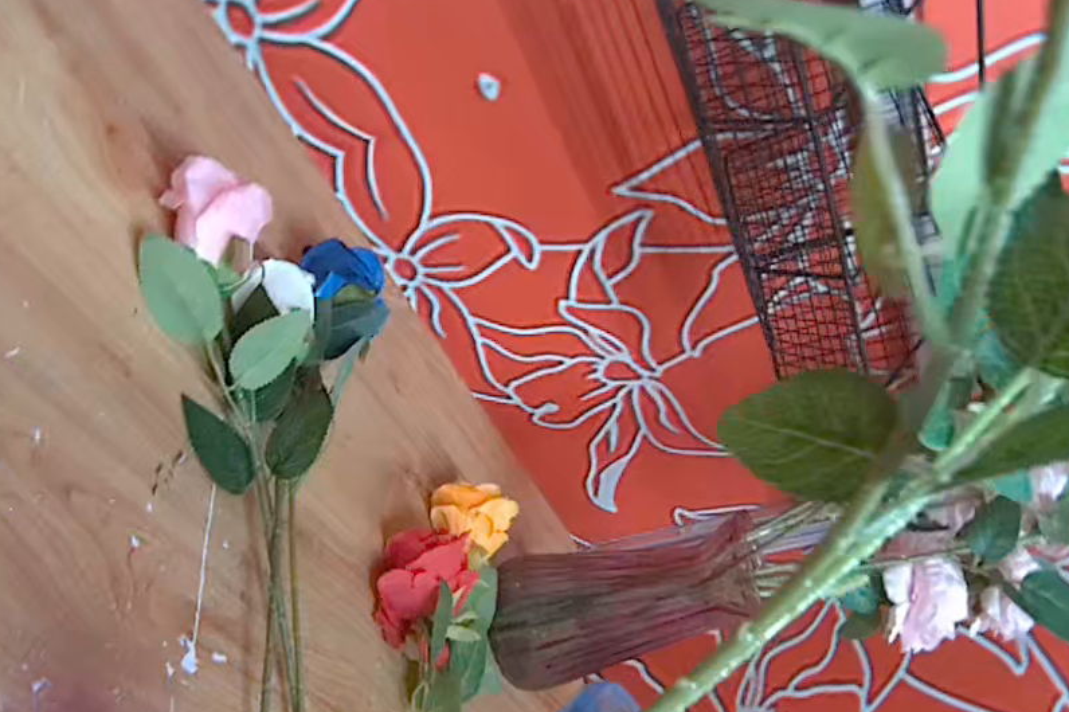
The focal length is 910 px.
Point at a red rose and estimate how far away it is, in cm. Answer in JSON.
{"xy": [425, 563], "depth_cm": 58.9}
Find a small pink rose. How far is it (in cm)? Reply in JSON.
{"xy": [227, 204], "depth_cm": 46.3}
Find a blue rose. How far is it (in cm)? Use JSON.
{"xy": [344, 266], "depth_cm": 56.4}
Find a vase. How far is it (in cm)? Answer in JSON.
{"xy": [594, 607], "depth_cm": 71.0}
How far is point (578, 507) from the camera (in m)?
1.004
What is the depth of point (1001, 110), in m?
0.152
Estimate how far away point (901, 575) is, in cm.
66.1
